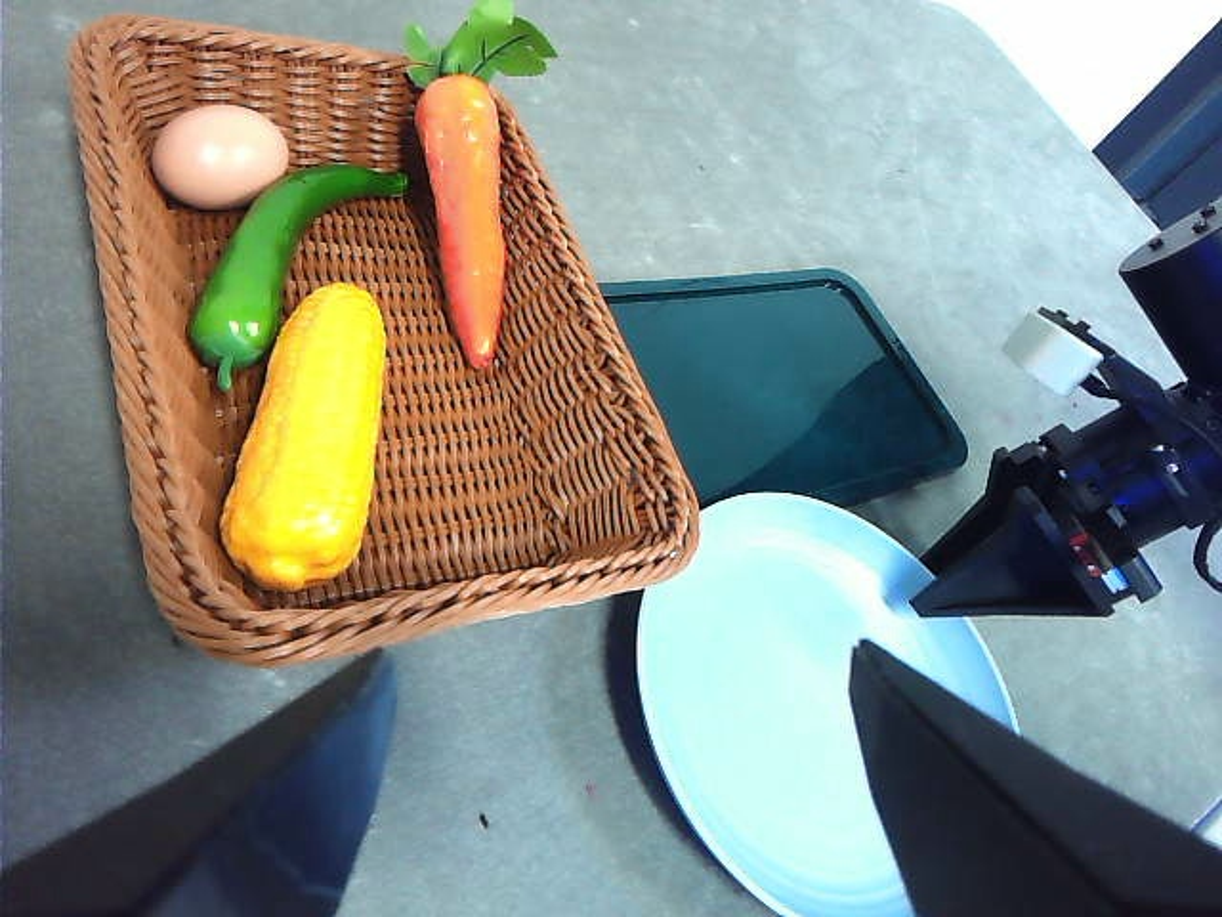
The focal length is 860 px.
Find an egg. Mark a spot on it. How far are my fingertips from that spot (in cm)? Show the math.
Where the fingertips would meet: at (632, 668), depth ≈ 12.3 cm
Egg: at (216, 153), depth ≈ 37.5 cm
Forward = object depth - fingertip depth = 37.5 - 12.3 = 25.2 cm
Right of the fingertips ≈ -17.7 cm
Down from the fingertips ≈ -16.1 cm
Distance = √(forward² + right² + down²) = √(25.2² + (-17.7)² + (-16.1)²) = 34.7 cm
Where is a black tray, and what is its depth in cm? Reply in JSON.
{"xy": [781, 383], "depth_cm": 52.1}
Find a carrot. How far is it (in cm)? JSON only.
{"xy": [463, 182], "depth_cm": 41.0}
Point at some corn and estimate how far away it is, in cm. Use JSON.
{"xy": [306, 438], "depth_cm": 30.5}
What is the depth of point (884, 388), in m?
0.562
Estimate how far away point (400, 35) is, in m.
0.551
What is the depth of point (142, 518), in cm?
26.1
